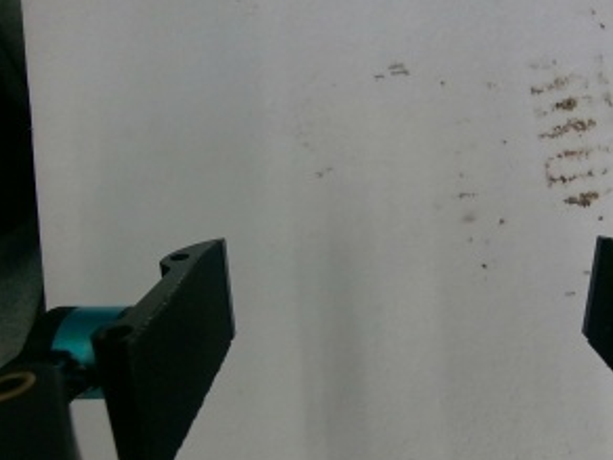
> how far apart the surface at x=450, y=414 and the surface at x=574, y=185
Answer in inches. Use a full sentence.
The distance separating the surface at x=450, y=414 and the surface at x=574, y=185 is roughly 4.7 inches.
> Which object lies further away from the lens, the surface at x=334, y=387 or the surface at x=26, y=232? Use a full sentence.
Between the surface at x=26, y=232 and the surface at x=334, y=387, the one that lies farther from the camera is the surface at x=26, y=232.
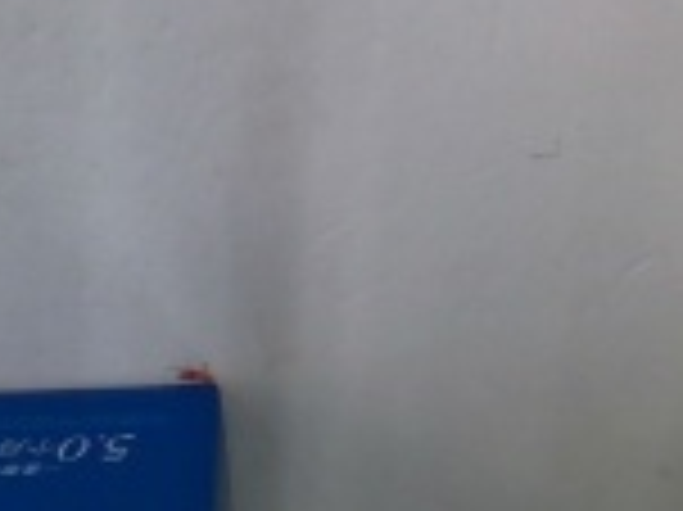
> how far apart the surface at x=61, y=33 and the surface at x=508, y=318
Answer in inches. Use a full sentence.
The distance separating the surface at x=61, y=33 and the surface at x=508, y=318 is roughly 5.2 inches.
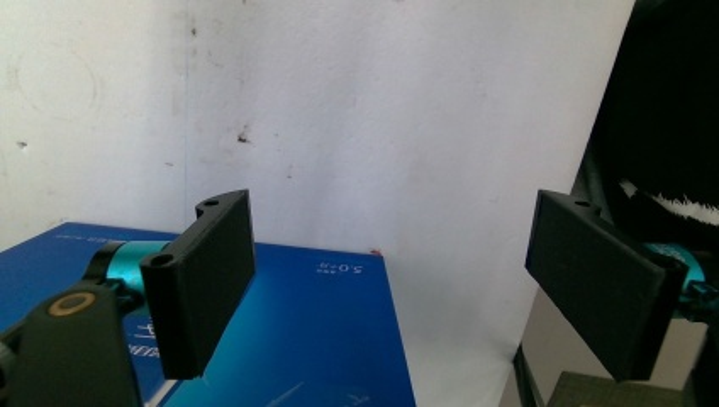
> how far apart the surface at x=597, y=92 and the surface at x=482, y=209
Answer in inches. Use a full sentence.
The distance separating the surface at x=597, y=92 and the surface at x=482, y=209 is roughly 4.7 inches.
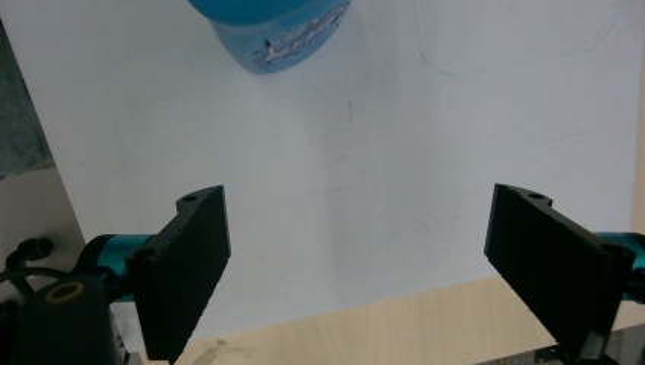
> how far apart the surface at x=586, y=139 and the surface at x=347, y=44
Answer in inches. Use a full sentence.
The distance separating the surface at x=586, y=139 and the surface at x=347, y=44 is roughly 9.3 inches.
